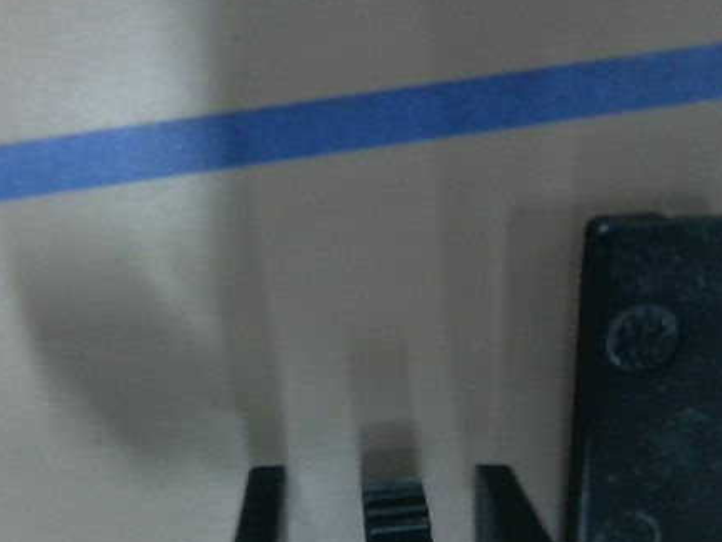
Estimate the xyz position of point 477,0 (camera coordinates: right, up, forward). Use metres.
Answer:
(0.020, 0.047, 0.133)

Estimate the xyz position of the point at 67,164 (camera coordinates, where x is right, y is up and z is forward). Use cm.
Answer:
(-5.3, 1.9, 13.6)

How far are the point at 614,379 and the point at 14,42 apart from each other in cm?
12.4

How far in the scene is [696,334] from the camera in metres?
0.15

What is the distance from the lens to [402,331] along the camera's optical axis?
0.15m

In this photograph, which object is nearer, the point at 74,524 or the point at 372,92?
the point at 372,92

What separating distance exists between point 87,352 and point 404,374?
0.06 meters

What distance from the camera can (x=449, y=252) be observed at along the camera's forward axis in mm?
148

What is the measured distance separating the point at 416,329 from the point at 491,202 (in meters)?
0.03

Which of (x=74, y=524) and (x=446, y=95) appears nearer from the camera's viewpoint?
(x=446, y=95)

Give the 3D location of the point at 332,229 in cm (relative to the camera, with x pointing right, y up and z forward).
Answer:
(-0.5, 0.8, 14.5)

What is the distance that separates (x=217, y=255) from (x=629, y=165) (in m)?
0.08

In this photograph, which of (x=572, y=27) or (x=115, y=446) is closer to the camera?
(x=572, y=27)

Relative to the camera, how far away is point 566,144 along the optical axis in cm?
14.3

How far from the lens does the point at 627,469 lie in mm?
156

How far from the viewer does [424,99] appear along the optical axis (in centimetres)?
13.8

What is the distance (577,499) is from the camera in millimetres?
159

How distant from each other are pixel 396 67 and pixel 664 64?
48 mm

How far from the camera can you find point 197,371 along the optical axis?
152 mm

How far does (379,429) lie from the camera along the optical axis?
161mm

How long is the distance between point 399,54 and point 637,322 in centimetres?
6.6
